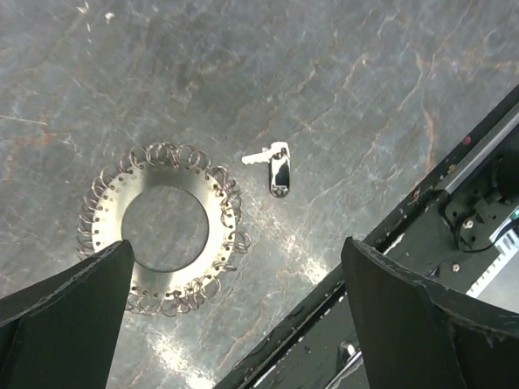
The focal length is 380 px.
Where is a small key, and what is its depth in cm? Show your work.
Pixel: (278, 149)
Edges: (243, 162), (287, 146)
Size in pixels = sqrt((287 - 243)**2 + (162 - 146)**2) = 47 px
Actual size ~ 5.0 cm
Distance = focal length * actual size / size in pixels = 380 * 5.0 / 47 = 40.4 cm
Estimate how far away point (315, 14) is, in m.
0.417
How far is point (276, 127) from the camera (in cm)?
40.6
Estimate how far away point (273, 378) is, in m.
0.403
